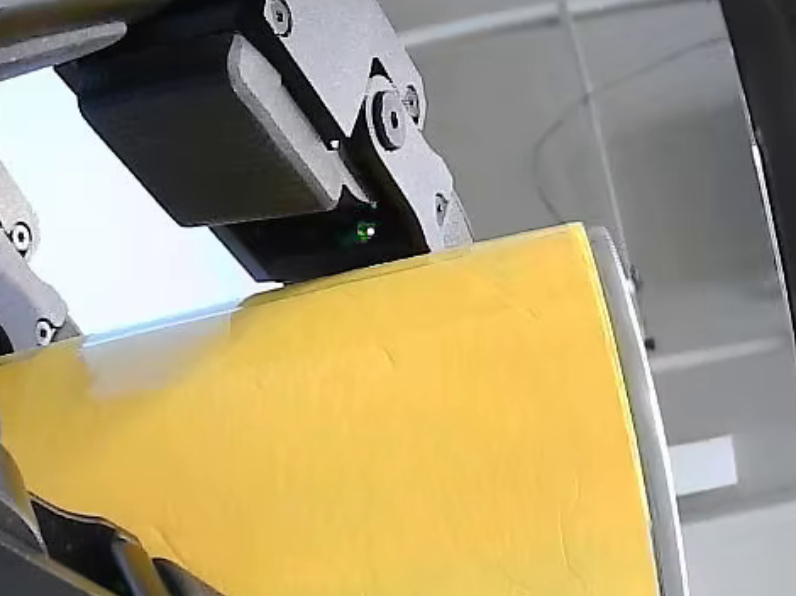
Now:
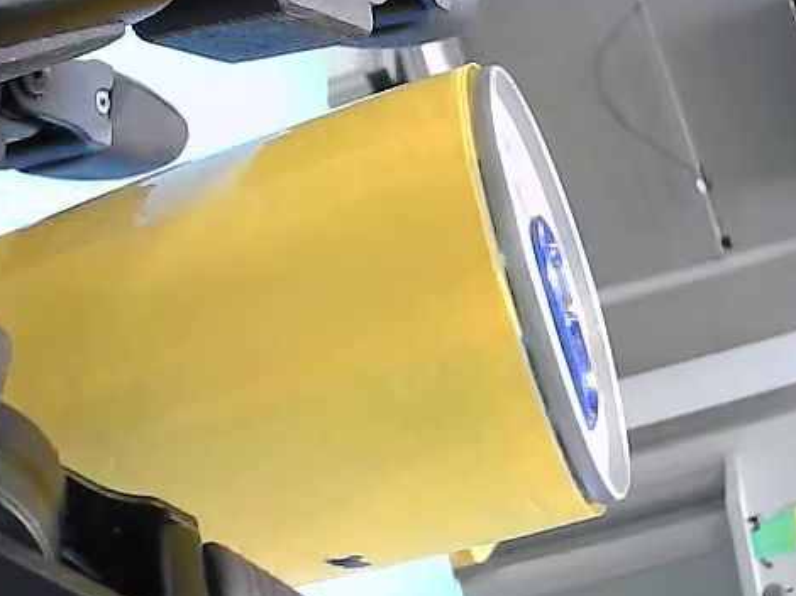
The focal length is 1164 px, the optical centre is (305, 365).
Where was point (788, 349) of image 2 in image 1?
[705, 455]
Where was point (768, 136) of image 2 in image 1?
[704, 240]
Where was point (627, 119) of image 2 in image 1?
[561, 213]
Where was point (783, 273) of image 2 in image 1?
[705, 380]
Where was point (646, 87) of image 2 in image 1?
[583, 182]
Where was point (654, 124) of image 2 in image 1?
[588, 220]
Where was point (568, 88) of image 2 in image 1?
[504, 177]
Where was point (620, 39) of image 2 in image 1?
[563, 131]
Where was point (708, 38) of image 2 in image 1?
[653, 136]
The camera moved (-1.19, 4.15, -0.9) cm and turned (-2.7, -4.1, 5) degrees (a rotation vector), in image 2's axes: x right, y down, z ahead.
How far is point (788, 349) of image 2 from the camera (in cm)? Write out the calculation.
Same point in image 1: (705, 455)
Lens distortion: too large to triangulate
Depth ≈ 228.5 cm
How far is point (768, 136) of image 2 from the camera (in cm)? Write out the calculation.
Same point in image 1: (704, 240)
Lens distortion: too large to triangulate
Depth ≈ 226.8 cm
